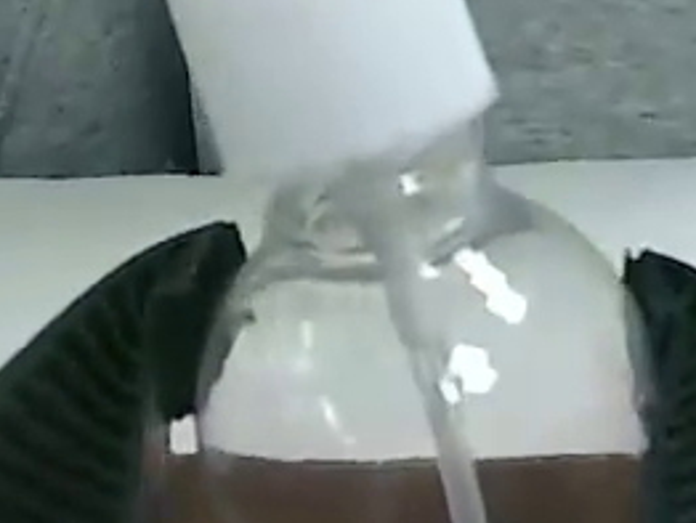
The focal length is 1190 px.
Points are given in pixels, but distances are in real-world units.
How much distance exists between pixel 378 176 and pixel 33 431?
0.119 feet

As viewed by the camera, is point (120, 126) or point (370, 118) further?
point (120, 126)

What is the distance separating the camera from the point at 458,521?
4.36 inches

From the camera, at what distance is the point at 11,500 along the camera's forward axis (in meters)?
0.10

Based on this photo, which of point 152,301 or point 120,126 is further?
point 120,126

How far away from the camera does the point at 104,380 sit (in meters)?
0.11

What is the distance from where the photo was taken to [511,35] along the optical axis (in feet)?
1.07

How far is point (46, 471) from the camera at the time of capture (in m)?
0.10

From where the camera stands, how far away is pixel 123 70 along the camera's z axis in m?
0.39

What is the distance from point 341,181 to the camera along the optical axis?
0.11 metres

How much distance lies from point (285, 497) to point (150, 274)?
0.086 feet

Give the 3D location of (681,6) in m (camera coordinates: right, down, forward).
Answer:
(0.089, -0.067, 0.310)

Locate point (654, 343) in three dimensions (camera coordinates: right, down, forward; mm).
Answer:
(29, 8, 114)

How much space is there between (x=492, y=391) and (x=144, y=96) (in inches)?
11.84

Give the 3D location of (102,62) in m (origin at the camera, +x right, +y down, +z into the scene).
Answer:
(-0.080, -0.065, 0.388)

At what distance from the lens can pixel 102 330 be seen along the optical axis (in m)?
0.12

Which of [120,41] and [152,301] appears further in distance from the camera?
[120,41]

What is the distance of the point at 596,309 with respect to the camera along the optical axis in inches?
4.46

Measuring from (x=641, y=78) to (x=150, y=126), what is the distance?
16.3 centimetres

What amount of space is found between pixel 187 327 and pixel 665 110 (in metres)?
0.24

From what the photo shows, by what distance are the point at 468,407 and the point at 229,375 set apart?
24mm
